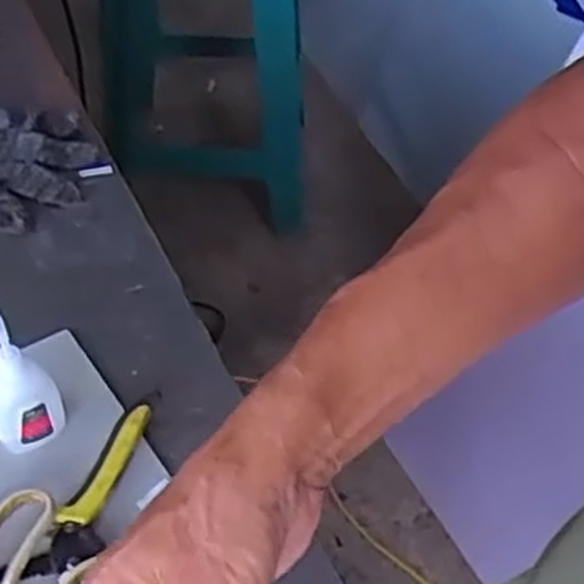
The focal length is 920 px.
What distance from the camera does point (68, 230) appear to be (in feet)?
2.342

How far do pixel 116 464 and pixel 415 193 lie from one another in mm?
1586

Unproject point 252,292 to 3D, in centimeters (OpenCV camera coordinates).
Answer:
(-7.4, 0.3, 172.7)

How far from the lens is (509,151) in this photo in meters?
0.394

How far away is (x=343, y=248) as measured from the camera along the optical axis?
5.970 feet

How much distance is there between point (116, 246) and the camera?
716mm

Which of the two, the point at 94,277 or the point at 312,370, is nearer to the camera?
the point at 312,370

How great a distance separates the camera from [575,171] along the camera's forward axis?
388mm

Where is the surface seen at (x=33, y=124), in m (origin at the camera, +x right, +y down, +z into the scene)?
(-0.215, -0.137, 0.779)

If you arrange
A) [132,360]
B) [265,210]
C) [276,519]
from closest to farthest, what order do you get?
[276,519], [132,360], [265,210]

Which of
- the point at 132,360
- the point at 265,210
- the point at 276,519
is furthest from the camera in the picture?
the point at 265,210

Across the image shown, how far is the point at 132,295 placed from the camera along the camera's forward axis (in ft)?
2.231

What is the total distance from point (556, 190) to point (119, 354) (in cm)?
35.1

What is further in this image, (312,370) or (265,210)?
(265,210)

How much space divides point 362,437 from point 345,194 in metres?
1.707

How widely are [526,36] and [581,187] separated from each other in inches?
65.72

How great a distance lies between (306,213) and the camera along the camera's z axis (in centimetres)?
201.0

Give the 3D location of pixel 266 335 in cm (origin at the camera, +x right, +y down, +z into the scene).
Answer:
(-4.7, 8.3, 169.6)

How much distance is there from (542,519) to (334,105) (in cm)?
100.5

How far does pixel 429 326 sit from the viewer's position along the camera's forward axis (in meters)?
0.369

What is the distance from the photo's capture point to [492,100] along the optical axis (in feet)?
6.698

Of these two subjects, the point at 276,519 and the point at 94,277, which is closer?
the point at 276,519

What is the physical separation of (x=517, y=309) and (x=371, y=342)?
0.075 metres
